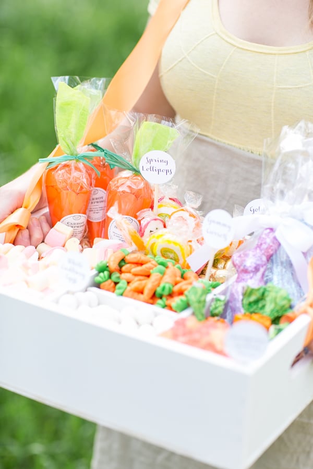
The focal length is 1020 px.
Q: 0.7m — is the cellophane candy bag @ 73,163 closer than that to the camera?
(1) Yes
(2) No
A: 2
Q: Find which of the round paper label tag @ 246,341 and the orange candy in cellophane @ 98,199 lies farther from the camera.
(1) the round paper label tag
(2) the orange candy in cellophane
A: 2
Q: So how far away from us is the spot at pixel 119,380 in this picture?
(1) 0.6m
(2) 2.6m
(3) 1.2m
A: 3
Q: Which is the closer of the two, the spot at pixel 189,349 or the spot at pixel 39,237?
(1) the spot at pixel 39,237
(2) the spot at pixel 189,349
A: 2
Q: Along the viewing direction, how far away is the spot at pixel 265,353?
(1) 0.7m
(2) 3.2m
(3) 2.0m
(4) 1.2m
A: 4
Q: How distant is the orange candy in cellophane @ 98,199 from the round paper label tag @ 246,341?
(1) 0.7m
(2) 0.5m
A: 2
Q: Next, the distance between the cellophane candy bag @ 73,163 and the spot at pixel 189,349.
(1) 1.7m
(2) 0.9m
(3) 0.5m
(4) 3.4m
A: 3
